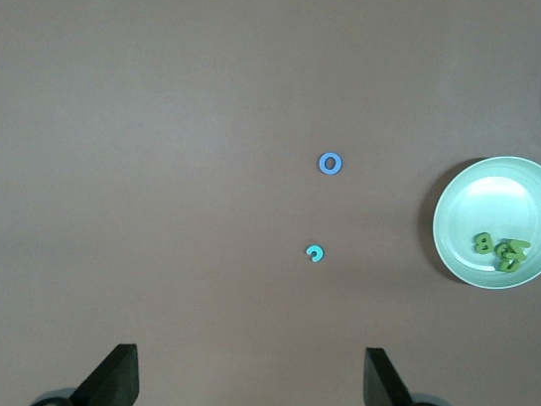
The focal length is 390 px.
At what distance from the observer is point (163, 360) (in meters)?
0.625

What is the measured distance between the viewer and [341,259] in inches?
23.51

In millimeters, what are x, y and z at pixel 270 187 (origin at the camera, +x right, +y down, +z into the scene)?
(0, -24, 591)

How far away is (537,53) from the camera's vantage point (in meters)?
0.557

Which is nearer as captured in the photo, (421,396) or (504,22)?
(504,22)

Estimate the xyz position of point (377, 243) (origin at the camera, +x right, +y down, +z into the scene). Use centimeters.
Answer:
(16.7, 6.4, 59.3)

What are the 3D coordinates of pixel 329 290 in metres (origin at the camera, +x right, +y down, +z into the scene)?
(0.093, 0.139, 0.603)

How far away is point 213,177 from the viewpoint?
23.34 inches

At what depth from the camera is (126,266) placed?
0.612 m

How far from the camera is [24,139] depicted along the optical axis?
599mm

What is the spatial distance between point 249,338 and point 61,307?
12.33 inches

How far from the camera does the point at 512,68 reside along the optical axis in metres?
0.560

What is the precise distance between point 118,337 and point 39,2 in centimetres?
52.4

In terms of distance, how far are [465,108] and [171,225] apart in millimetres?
478

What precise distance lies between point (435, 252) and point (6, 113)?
2.277 ft

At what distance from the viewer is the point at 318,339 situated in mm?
611

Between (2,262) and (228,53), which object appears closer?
(228,53)

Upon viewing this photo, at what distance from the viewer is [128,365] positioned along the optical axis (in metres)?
0.139

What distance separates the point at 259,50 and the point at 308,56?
72mm

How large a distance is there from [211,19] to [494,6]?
0.406 meters
